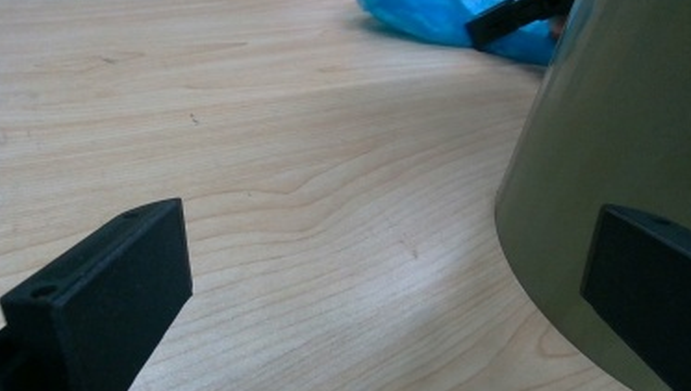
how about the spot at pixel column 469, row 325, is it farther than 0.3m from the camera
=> No
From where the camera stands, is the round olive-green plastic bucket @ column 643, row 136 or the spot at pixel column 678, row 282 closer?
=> The spot at pixel column 678, row 282 is the nearer one.
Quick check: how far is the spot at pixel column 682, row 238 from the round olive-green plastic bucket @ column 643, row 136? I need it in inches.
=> roughly 1.5in
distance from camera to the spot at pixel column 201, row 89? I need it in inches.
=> Roughly 10.0in from the viewpoint.
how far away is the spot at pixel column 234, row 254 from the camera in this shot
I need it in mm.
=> Somewhere near 167mm.
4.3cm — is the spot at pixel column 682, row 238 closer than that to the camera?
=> No
